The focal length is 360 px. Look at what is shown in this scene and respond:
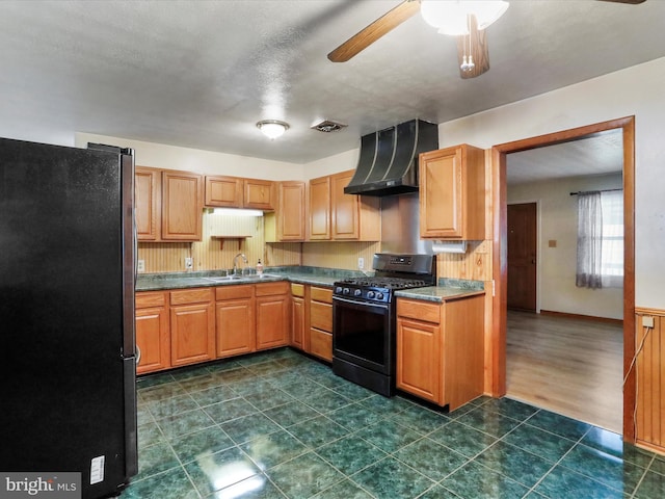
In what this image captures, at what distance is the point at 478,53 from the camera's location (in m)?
1.58

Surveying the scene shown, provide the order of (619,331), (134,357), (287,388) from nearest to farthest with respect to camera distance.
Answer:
(134,357) < (287,388) < (619,331)

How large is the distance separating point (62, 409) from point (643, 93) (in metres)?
3.84

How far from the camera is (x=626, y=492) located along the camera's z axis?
6.33 ft

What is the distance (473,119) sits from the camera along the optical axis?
3.32 meters

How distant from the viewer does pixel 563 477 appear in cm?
206

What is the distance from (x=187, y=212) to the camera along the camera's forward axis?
416cm

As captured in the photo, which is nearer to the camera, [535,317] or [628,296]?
[628,296]

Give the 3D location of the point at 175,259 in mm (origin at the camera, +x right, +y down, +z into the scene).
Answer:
(-1913, 120, 4387)

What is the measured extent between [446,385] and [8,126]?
4762 mm

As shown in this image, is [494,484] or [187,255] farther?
[187,255]

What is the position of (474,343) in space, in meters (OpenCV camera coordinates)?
(1.23, 0.81, 3.12)

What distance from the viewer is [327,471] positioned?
2129 mm

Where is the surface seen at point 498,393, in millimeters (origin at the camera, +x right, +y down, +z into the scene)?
(1451, 1260, 3160)

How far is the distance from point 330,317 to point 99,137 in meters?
3.17

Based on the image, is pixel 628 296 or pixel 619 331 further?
pixel 619 331

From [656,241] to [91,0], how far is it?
3.46 metres

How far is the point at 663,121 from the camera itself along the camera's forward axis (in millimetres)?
2273

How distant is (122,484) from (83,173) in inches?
64.0

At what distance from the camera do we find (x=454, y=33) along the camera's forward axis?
1445 mm

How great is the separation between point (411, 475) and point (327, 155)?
388 cm

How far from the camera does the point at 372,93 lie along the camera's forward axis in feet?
9.30

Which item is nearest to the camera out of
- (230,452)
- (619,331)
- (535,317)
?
(230,452)
